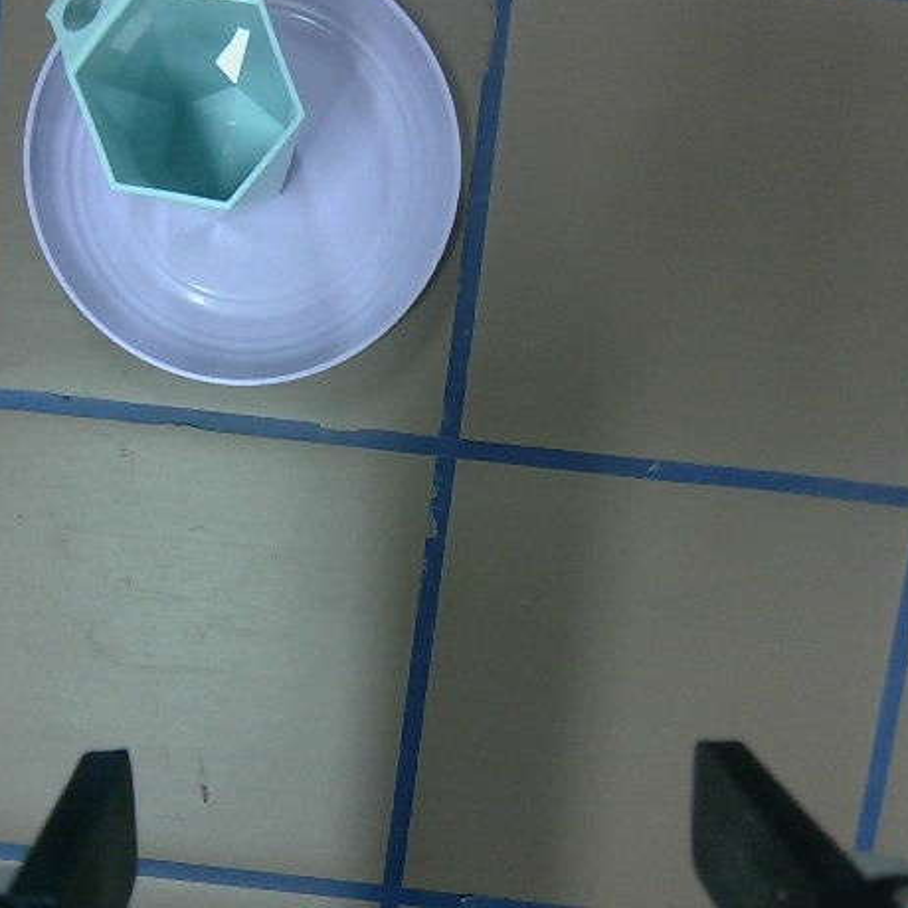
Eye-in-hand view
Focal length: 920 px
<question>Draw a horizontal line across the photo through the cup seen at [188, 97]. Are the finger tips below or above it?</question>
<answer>The finger tips appear below the cup seen at [188, 97] in the photo.</answer>
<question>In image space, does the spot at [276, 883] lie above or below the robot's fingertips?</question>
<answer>The spot at [276, 883] appears below the robot's fingertips in the image.</answer>
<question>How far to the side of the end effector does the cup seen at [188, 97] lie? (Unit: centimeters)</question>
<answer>For the cup seen at [188, 97]: 8.3 cm left.</answer>
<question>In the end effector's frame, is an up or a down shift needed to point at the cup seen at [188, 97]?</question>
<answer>Move the gripper up.</answer>
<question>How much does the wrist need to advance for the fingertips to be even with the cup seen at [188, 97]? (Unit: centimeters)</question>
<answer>The cup seen at [188, 97] is 29.2 cm ahead.</answer>
